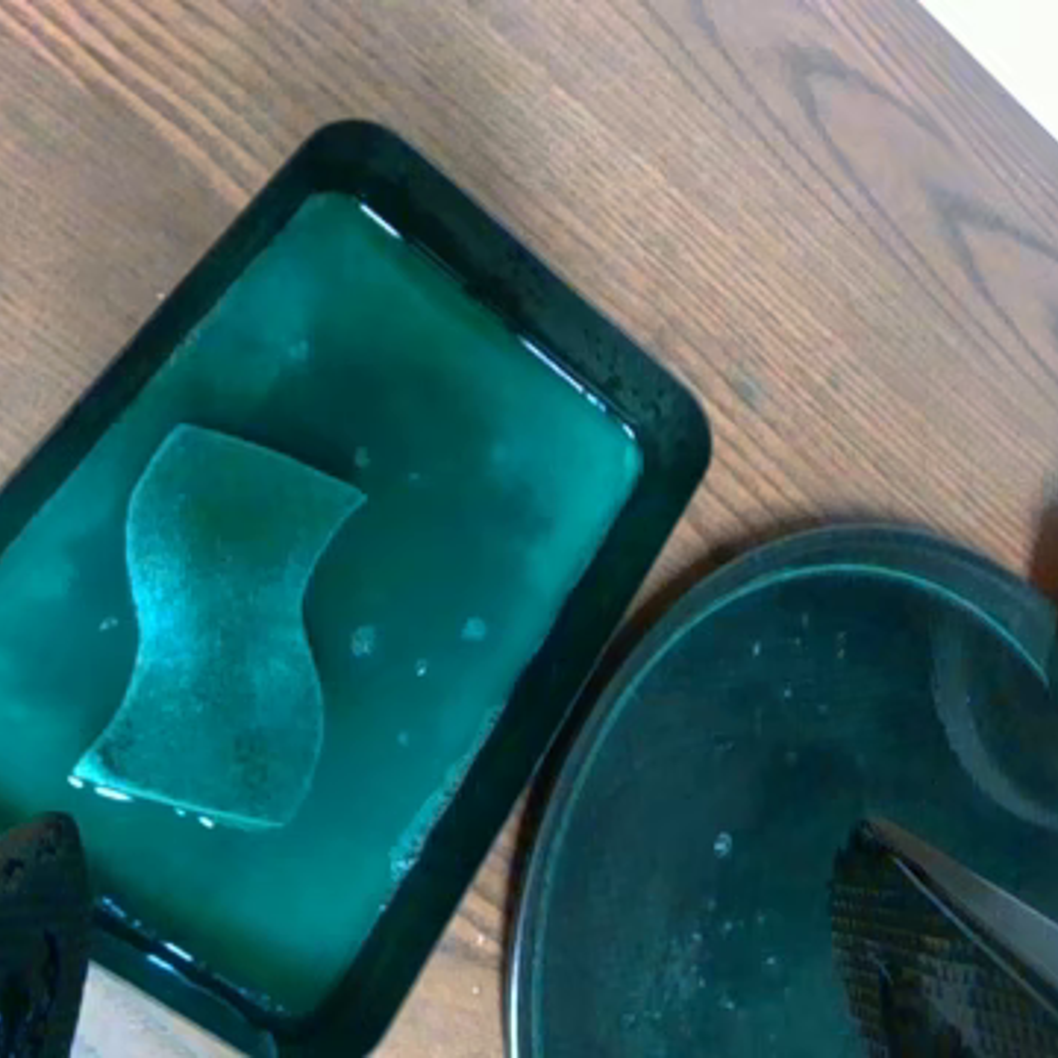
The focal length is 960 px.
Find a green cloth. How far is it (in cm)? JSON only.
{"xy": [221, 636], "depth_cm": 31.9}
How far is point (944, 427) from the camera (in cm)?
46.7
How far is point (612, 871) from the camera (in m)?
0.35
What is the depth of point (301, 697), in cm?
32.5
